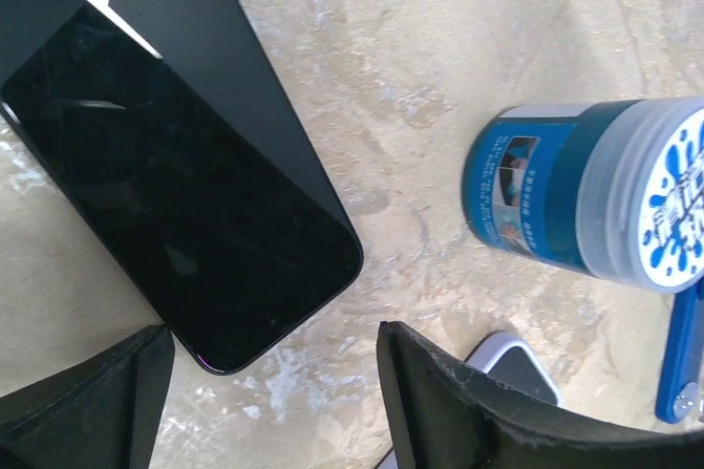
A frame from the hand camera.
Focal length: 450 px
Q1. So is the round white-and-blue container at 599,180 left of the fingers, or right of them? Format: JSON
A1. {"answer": "right"}

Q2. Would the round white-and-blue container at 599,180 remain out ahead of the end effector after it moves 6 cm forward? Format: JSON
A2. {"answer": false}

